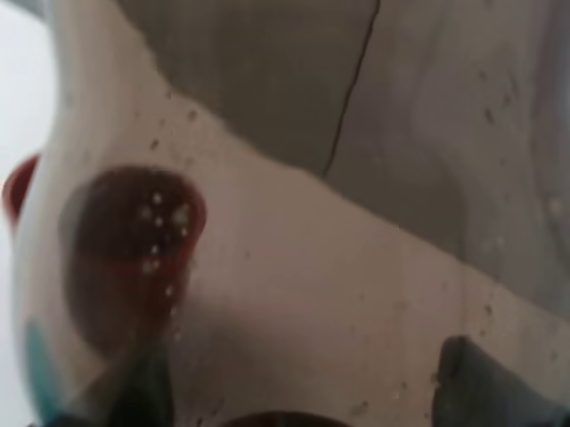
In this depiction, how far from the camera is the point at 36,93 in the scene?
42.2cm
